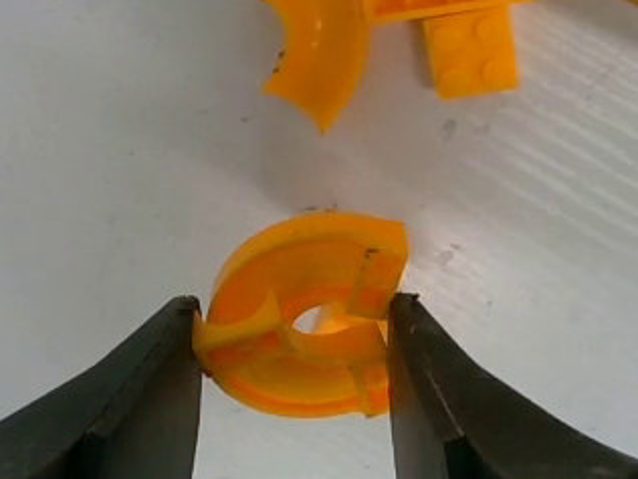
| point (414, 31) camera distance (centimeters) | 15.9 |
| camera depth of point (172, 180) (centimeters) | 18.3 |
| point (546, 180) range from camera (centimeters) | 16.7 |
